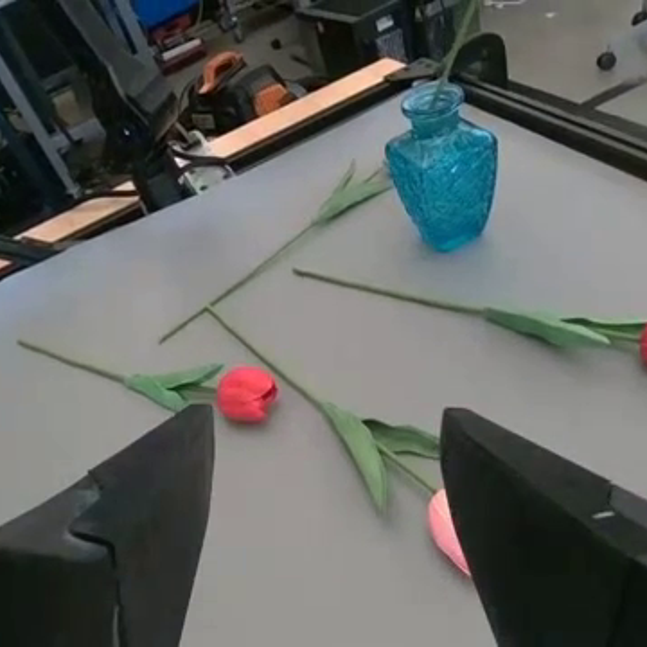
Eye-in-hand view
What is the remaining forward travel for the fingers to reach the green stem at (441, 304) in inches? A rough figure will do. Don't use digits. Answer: Thirteen inches.
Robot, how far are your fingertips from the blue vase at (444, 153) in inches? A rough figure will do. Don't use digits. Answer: Fifteen inches.
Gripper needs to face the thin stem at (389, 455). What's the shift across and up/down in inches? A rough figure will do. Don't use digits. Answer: Two inches right and six inches down.
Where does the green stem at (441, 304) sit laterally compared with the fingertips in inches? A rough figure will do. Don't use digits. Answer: Five inches right.
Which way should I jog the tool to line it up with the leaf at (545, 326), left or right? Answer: Right.
